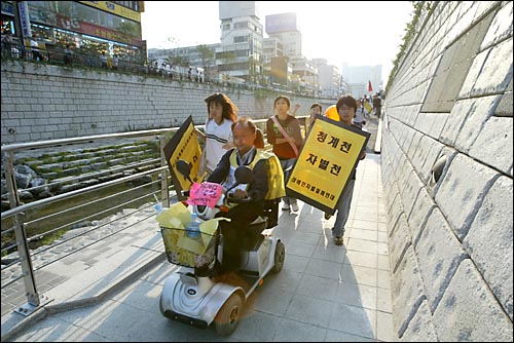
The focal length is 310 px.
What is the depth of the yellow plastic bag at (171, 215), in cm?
211.4
